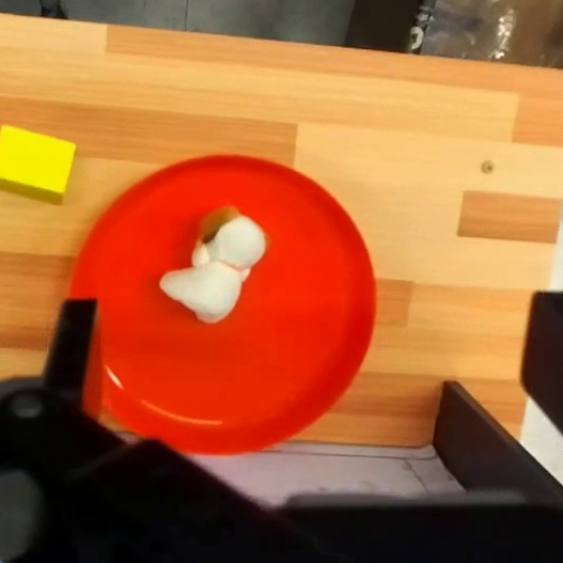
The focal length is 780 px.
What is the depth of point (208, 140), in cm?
47.1
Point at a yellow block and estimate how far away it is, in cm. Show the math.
Pixel: (34, 159)
Edges: (24, 194), (40, 133)
Apparent size = √((40 − 24)² + (194 − 133)²) = 63 px
Real size ≈ 3.5 cm
Depth = focal length × real size / apparent size = 780 × 3.5 / 63 = 43.3 cm
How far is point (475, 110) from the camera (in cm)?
48.0
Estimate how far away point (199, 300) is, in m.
0.445
